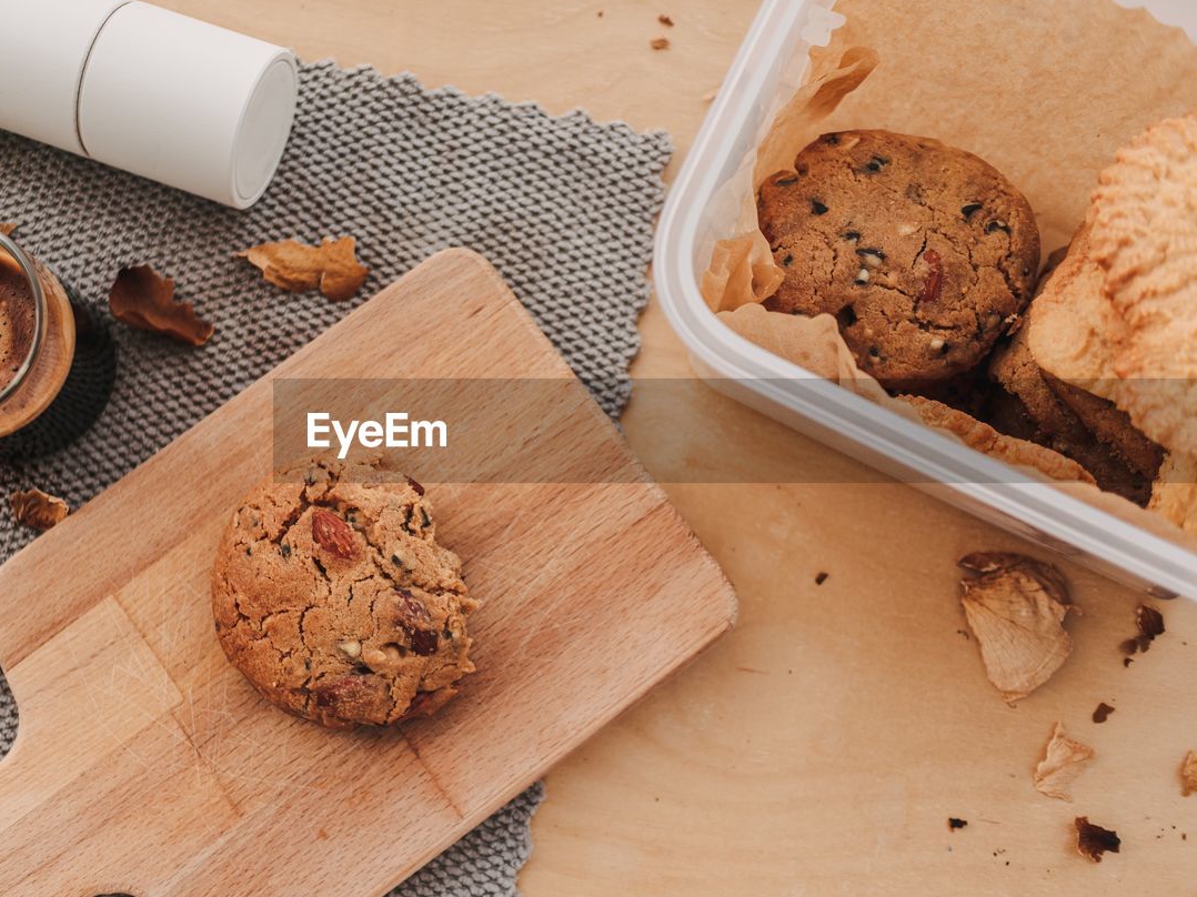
How much jaw opening does the leaf fragment at (1017, 618) require, in inches? Tell me briefly.
About 1.1 inches across.
Planning a pinch grasp on the cookie on cutting board at (343, 595): how wide is it, in inches? Tell me briefly.
Approximately 2.9 inches.
Distance of the cookie on cutting board at (343, 595) from the lens, in inches? Tell me briefly.
15.2 inches from the camera.
Estimate the camera's range to the leaf fragment at (1017, 618). Report lengths in inches. Tell me briefly.
The depth is 16.4 inches.
